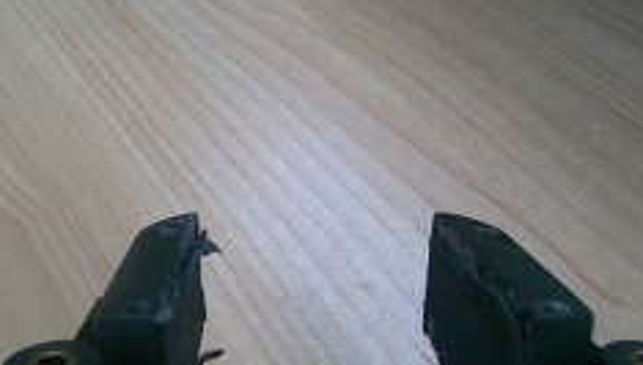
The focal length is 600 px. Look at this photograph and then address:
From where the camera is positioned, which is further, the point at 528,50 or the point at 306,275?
the point at 528,50

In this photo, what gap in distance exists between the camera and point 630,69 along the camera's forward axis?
0.196 metres

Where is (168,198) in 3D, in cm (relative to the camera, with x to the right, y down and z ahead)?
(-4.7, 0.5, 18.2)

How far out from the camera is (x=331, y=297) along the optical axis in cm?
16.2

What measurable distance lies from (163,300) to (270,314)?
89mm

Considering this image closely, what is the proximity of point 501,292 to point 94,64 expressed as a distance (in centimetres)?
18.0

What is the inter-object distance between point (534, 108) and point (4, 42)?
191 mm

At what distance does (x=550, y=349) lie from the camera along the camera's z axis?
2.88 inches

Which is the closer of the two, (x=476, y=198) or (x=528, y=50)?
(x=476, y=198)

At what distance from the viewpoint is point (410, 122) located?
0.626 feet

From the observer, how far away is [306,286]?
0.164 m

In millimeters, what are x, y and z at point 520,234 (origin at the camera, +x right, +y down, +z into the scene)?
(54, 15, 169)

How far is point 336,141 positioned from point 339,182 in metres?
0.015

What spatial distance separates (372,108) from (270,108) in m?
0.033

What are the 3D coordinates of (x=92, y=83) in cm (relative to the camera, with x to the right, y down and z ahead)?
(-8.2, -3.5, 20.9)

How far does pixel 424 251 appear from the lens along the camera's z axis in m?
0.168

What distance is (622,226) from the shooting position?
0.168 metres

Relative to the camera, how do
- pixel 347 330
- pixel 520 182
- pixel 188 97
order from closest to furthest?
pixel 347 330 → pixel 520 182 → pixel 188 97

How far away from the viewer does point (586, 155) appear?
0.181 meters

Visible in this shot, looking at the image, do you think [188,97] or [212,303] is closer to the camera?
[212,303]

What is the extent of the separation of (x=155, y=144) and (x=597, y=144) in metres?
0.135

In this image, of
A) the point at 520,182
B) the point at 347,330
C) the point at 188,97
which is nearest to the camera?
the point at 347,330

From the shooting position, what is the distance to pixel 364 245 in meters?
0.170
